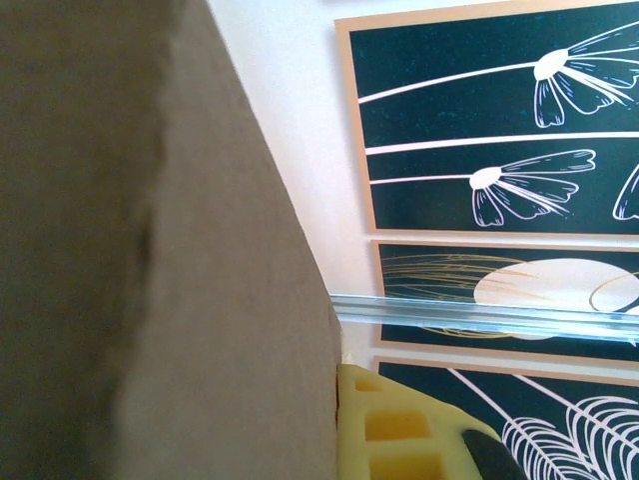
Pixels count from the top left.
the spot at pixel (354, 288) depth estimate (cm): 77.9
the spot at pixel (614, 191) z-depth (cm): 44.2
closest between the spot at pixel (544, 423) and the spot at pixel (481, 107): spot at pixel (481, 107)
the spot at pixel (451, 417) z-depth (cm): 6.8
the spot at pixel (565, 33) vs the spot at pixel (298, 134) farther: spot at pixel (298, 134)
